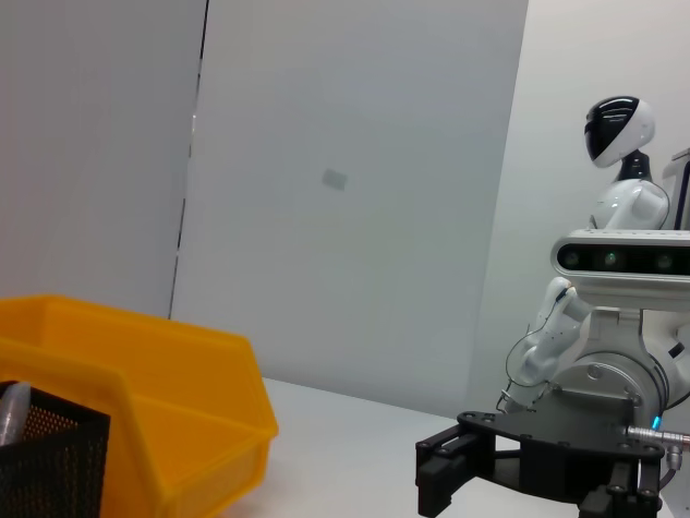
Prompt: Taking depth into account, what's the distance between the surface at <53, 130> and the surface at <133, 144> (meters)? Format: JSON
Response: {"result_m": 0.133}

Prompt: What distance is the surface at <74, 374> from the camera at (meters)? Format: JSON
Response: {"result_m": 0.366}

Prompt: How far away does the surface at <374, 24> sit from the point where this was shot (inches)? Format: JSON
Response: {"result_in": 32.8}

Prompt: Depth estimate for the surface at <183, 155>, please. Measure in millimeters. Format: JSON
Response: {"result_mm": 872}

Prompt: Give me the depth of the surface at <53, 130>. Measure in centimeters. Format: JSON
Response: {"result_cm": 62.6}

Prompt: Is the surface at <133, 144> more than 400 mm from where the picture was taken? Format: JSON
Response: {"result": true}

